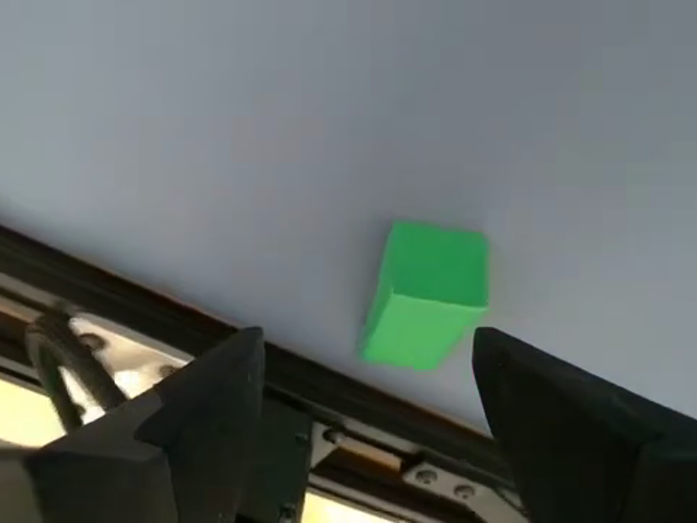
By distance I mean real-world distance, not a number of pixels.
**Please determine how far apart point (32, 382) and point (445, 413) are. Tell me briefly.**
Estimated: 7.3 inches.

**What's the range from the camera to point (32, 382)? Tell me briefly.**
I'd estimate 7.8 inches.

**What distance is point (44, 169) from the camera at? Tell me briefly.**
It's about 5.9 inches away.

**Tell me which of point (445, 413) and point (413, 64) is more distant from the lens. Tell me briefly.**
Point (445, 413) is the more distant one.

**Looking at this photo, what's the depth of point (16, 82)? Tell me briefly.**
About 5.2 inches from the camera.

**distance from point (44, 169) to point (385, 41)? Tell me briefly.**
Roughly 4.6 inches in a straight line.

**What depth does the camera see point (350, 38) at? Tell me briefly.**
Looks like 4.7 inches.

